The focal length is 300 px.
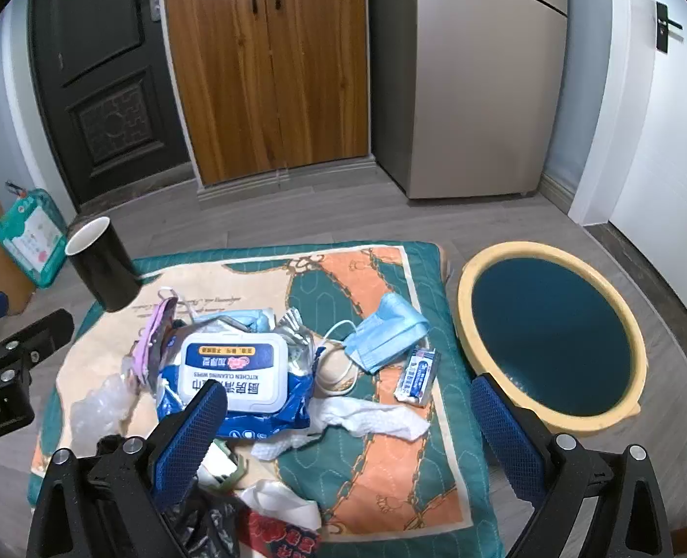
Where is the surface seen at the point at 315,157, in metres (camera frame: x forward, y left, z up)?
(0.979, 0.097, 0.421)

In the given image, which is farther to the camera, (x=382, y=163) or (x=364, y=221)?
(x=382, y=163)

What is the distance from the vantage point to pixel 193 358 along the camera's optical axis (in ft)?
0.719

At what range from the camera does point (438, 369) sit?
0.261 meters

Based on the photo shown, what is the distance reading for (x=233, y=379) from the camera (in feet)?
0.690

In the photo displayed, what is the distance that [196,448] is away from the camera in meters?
0.076

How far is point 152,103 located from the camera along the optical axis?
105.2 centimetres

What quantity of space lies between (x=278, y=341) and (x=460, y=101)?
2.652 feet

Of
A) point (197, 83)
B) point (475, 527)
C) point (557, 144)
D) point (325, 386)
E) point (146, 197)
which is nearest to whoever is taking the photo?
point (475, 527)

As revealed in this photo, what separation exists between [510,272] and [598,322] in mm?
155

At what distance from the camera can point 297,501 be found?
0.572ft

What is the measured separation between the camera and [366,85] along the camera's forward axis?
32.90 inches

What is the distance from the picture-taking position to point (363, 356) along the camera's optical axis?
27.4 cm

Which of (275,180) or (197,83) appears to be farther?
(275,180)

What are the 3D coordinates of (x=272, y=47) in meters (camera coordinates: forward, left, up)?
(0.679, 0.213, 0.689)

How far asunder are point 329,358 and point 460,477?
0.537ft

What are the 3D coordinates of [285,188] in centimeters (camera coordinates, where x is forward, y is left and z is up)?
(103.6, 20.7, 32.5)

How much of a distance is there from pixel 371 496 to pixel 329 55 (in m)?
1.017

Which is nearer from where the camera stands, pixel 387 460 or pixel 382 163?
pixel 387 460

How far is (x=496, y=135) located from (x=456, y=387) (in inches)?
33.55

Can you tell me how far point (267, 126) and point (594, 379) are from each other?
3.370ft

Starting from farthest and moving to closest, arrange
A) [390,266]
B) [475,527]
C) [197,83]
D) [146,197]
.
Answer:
[146,197] → [197,83] → [390,266] → [475,527]

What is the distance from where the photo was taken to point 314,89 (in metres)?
0.807
